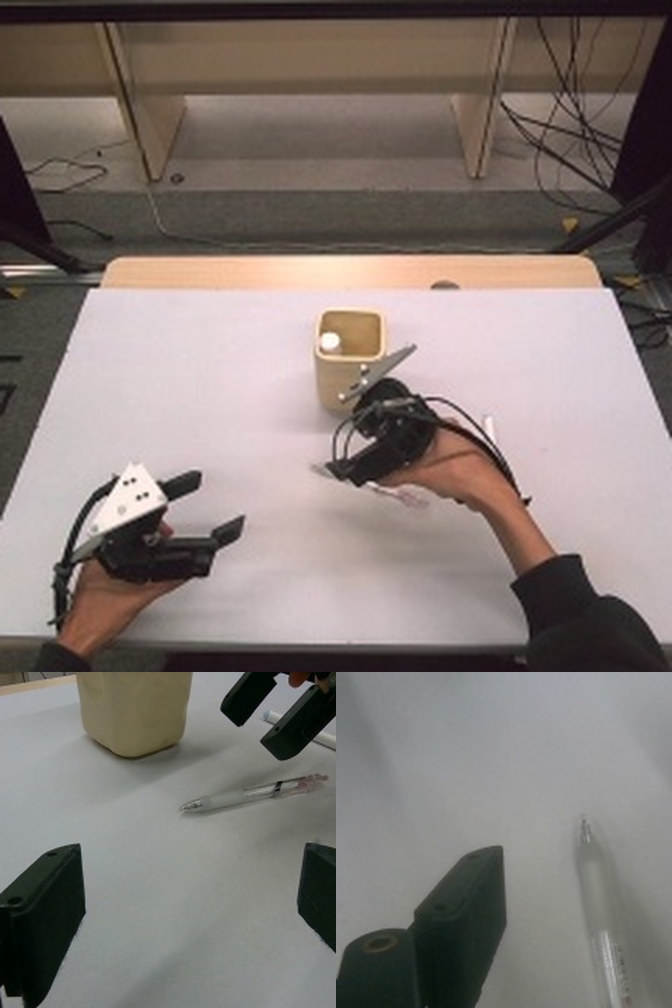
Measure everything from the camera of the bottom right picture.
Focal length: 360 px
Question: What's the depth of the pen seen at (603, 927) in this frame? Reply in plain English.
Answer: Around 5.9 inches.

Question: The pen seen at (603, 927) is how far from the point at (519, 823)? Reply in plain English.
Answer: I get 2.5 inches.

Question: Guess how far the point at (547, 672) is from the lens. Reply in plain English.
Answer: Its depth is about 8.1 inches.

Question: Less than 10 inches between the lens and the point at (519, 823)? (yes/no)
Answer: Yes

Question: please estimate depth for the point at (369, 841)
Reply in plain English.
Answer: 7.8 inches from the camera.

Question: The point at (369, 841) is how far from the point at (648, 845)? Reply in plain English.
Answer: ~5.4 inches

